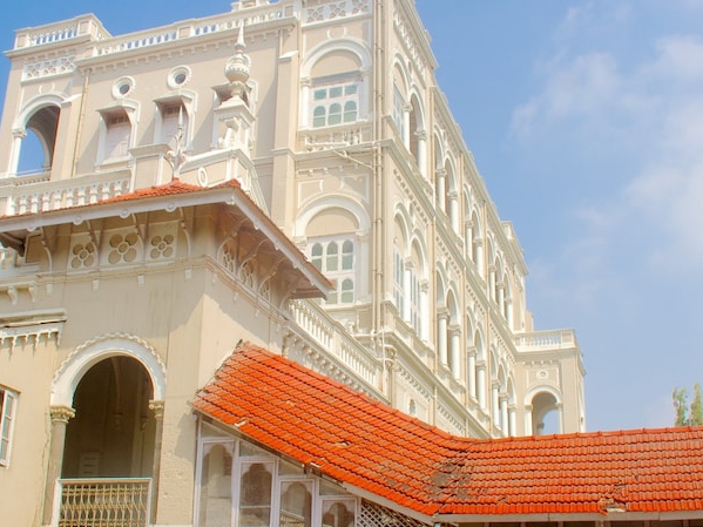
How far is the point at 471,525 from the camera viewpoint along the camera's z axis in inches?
470

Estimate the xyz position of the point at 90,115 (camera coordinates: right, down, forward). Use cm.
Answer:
(-699, -397, 2808)

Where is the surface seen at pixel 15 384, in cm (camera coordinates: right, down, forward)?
(-399, 144, 1250)

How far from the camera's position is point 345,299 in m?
24.0

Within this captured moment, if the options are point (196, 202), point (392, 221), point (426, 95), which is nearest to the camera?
point (196, 202)

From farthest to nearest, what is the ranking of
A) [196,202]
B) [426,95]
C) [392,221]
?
[426,95] > [392,221] > [196,202]

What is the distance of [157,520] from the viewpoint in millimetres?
12026

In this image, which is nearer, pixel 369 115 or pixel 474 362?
pixel 369 115

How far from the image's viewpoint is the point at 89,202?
1462 cm

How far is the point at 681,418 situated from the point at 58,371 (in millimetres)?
34151

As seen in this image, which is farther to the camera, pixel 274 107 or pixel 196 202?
pixel 274 107

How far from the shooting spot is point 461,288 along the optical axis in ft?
106

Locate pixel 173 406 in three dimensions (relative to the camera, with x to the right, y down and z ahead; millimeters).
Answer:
(-2107, 1690, 12428)

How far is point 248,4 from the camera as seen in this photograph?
95.1ft

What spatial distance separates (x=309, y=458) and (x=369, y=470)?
737 mm

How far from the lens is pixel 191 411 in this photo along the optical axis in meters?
12.3

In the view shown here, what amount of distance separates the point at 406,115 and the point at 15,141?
1068 cm

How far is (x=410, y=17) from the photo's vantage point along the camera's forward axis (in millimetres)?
28641

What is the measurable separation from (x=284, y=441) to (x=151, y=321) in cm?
245

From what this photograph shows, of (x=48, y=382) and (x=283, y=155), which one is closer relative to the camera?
(x=48, y=382)

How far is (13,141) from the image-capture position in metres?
28.6

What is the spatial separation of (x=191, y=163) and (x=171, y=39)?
13.4 meters

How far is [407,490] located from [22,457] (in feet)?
15.1
